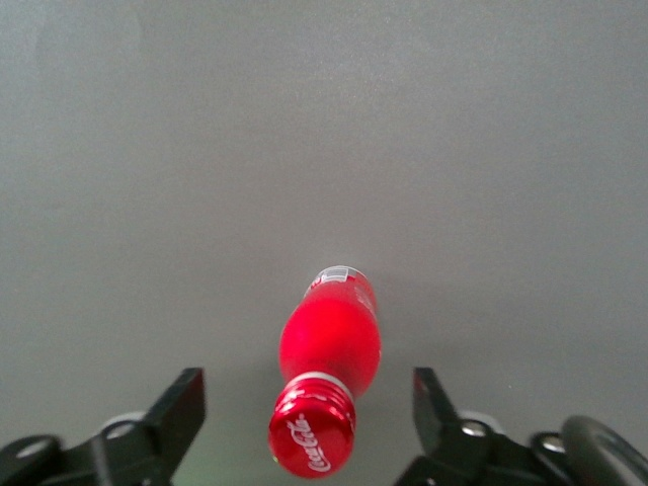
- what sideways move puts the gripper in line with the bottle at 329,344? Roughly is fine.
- 1 cm to the right
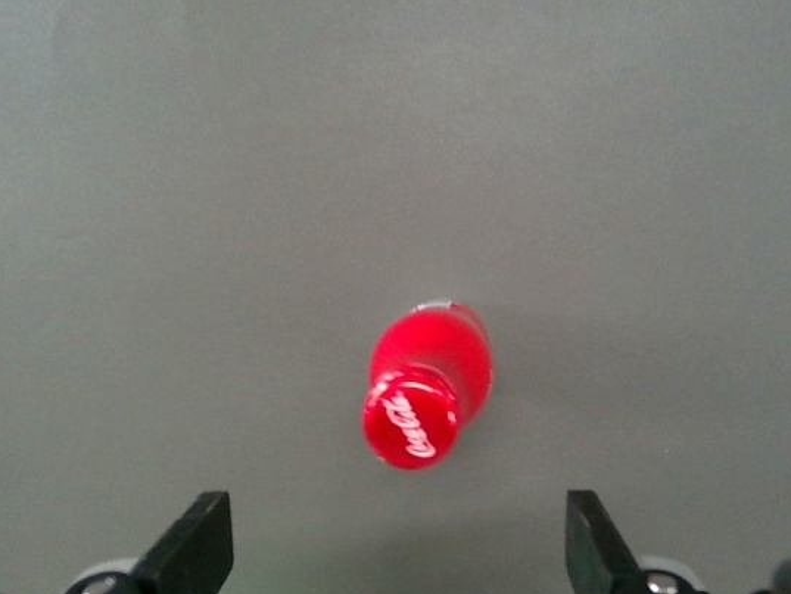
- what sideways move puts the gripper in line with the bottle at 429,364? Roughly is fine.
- 1 cm to the right
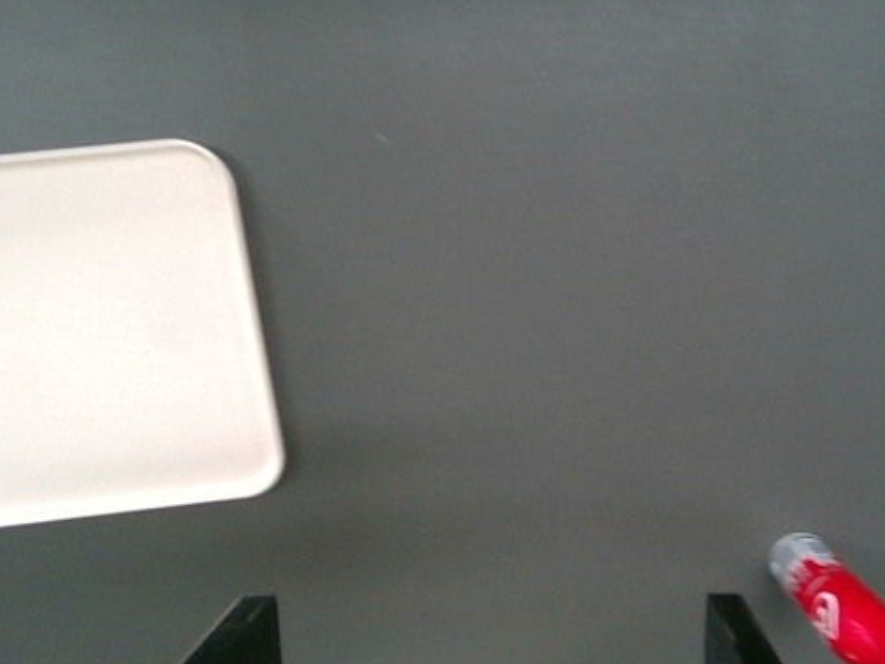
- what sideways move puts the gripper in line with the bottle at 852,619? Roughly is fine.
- 23 cm to the right
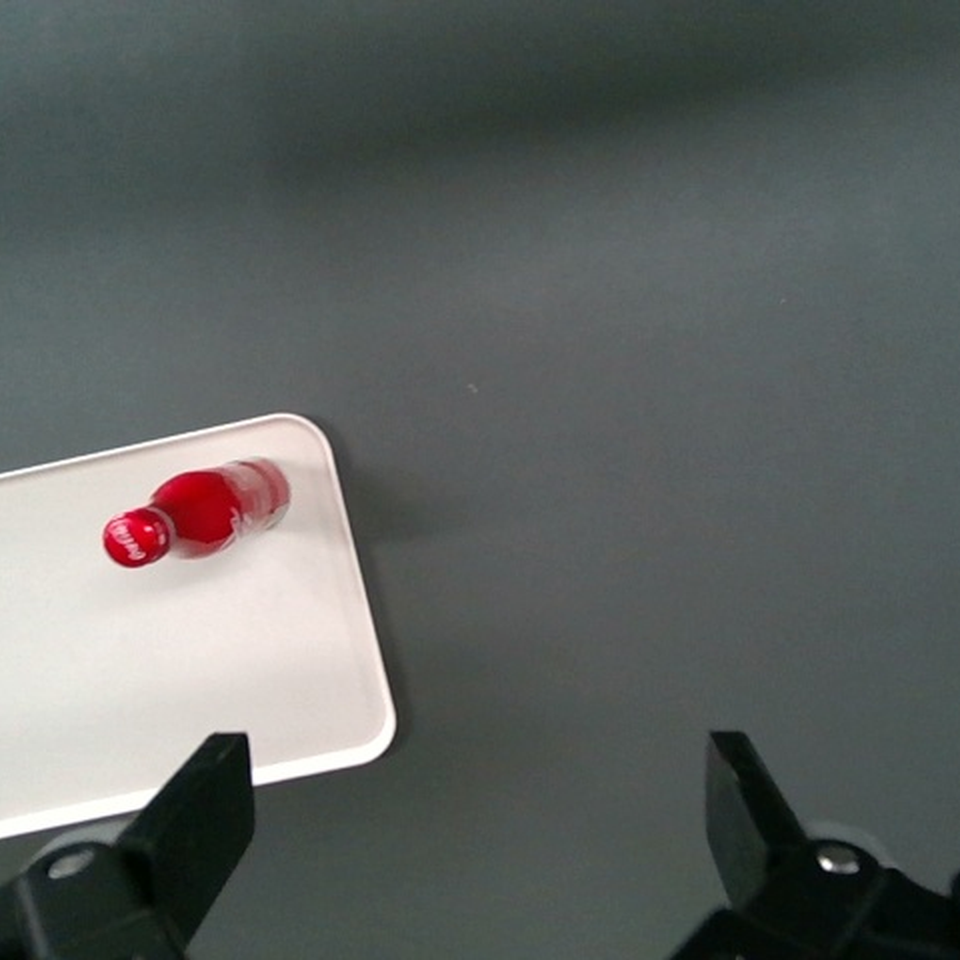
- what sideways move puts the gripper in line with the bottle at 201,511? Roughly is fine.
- 17 cm to the left
